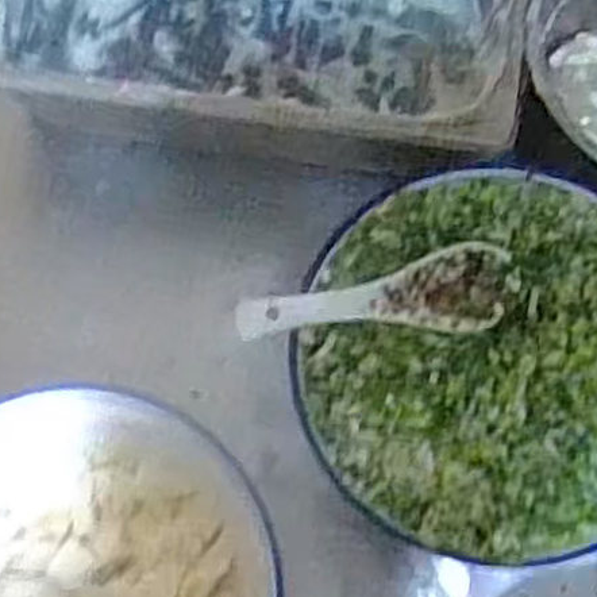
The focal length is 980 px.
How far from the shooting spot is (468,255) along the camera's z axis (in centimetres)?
48.5

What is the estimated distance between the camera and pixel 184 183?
0.610 metres

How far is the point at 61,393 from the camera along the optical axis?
47.5cm

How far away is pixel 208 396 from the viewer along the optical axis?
1.865 feet

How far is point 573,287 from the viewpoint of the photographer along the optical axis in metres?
0.481

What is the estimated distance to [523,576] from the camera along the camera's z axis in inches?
20.78

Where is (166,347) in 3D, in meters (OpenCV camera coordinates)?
(-0.078, 0.030, 0.582)

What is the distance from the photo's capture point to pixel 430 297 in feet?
1.597

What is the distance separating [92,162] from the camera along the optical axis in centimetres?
62.1

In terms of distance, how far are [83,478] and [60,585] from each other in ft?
0.177

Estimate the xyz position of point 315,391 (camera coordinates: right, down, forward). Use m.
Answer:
(0.008, 0.045, 0.467)

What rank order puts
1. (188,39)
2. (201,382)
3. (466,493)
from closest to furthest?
1. (466,493)
2. (201,382)
3. (188,39)

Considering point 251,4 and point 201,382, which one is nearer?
point 201,382

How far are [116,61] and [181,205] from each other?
11.0cm

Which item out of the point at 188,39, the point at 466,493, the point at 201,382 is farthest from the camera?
the point at 188,39

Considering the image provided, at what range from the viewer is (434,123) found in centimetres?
51.4

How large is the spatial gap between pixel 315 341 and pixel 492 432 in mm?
95

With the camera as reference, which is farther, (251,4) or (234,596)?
(251,4)

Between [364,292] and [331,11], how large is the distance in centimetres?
24.9

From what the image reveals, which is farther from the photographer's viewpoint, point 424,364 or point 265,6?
point 265,6

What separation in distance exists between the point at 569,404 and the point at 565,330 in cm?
3.8

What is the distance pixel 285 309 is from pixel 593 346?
14.6 cm

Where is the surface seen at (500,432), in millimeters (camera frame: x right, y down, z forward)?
(92, 61, 441)
